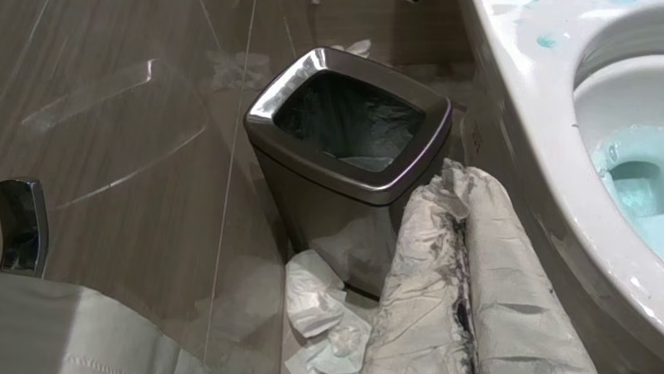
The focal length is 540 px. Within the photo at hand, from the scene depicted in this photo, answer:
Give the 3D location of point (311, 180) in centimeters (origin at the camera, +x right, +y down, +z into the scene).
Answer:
(-2.1, -0.8, 64.5)

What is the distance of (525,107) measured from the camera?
477 millimetres

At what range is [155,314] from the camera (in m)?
0.41

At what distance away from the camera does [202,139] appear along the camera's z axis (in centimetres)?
55.8

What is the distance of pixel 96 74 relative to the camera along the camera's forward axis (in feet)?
1.22

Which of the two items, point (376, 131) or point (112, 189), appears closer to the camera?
point (112, 189)

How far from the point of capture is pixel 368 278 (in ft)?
2.55

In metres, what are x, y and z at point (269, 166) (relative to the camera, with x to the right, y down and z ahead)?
(-0.074, -0.026, 0.688)

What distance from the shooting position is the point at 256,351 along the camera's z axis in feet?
2.15

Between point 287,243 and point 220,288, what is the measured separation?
34.8 centimetres

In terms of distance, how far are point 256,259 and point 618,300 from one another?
0.46 metres

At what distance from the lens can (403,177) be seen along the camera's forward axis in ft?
1.95

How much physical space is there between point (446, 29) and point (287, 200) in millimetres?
565

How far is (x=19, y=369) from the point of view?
0.18 m

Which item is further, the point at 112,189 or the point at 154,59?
the point at 154,59

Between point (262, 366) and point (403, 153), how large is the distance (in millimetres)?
316

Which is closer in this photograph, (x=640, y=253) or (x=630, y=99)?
(x=640, y=253)

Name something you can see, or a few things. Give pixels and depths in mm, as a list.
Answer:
- silver-rimmed waste bin [349, 131]: 788 mm
